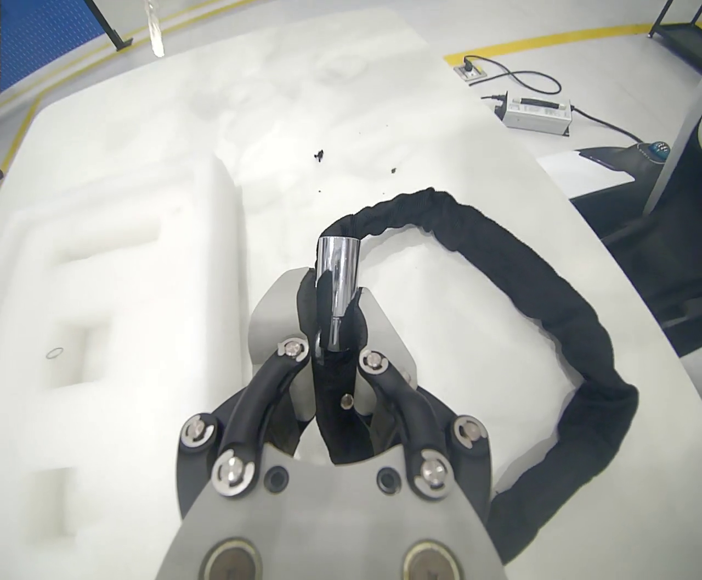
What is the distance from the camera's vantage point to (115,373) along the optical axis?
147mm

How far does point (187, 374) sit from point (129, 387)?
0.129ft

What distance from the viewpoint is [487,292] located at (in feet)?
0.583

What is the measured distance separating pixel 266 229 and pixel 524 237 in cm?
20.5

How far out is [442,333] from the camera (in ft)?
0.557

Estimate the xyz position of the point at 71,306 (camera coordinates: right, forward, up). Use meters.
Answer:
(-0.186, 0.174, -0.008)

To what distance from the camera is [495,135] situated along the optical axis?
242 mm

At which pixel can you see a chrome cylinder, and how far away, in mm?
(338, 259), 113 mm

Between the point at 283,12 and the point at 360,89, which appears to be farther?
the point at 283,12

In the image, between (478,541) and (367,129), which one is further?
(367,129)

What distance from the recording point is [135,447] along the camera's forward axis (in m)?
0.127

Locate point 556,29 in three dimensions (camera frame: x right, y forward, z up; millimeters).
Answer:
(1261, 1302, 1510)

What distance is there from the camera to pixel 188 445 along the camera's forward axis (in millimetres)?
68

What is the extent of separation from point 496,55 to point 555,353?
1.814 m

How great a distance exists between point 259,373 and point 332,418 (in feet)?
0.150

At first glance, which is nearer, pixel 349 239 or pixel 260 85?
pixel 349 239

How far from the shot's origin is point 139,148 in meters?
0.290

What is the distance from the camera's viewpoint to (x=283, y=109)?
0.962 ft
